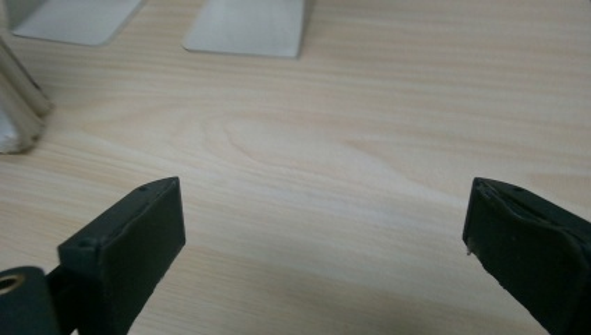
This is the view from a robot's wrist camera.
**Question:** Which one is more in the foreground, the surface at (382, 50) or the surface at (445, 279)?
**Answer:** The surface at (445, 279)

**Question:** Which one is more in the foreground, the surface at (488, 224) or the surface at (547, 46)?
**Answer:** The surface at (488, 224)

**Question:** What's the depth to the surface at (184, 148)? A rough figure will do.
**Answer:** Roughly 7 inches

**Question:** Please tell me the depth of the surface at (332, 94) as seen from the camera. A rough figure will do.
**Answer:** Roughly 7 inches

